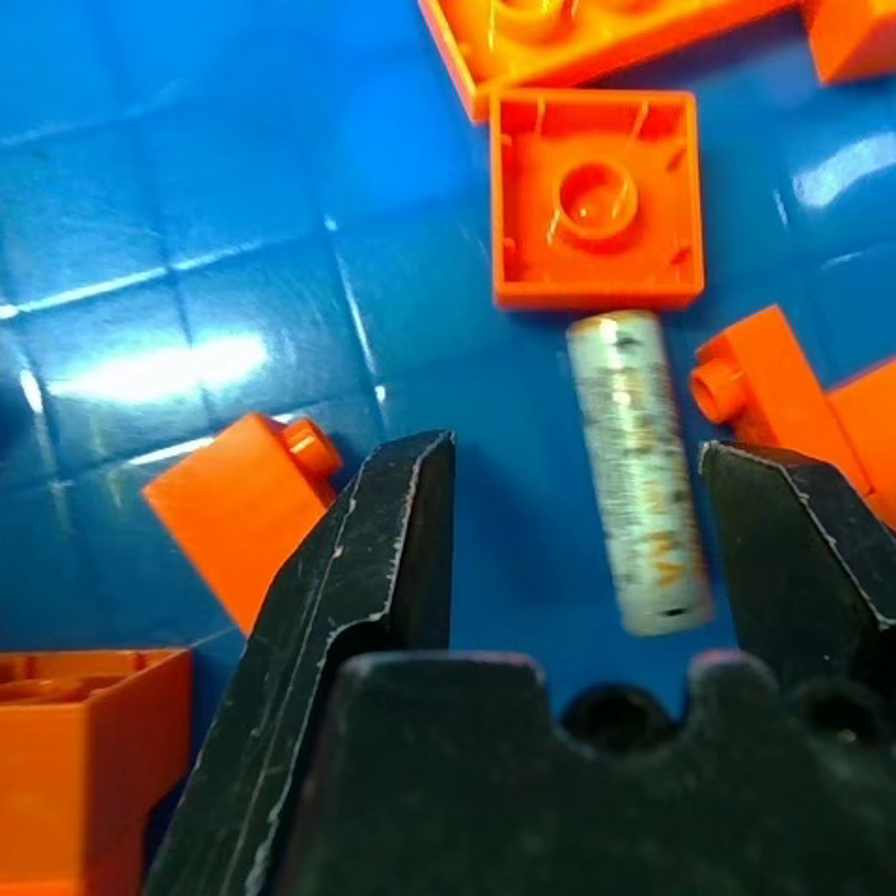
What is the longest measurement of the battery located at (618, 353)? A rough figure will do.
=> 5 centimetres.
Let me know the depth of the battery located at (618, 353). A rough figure will do.
=> 11 centimetres.
is the battery located at (618, 353) thinner than 2.6 centimetres across
=> Yes.
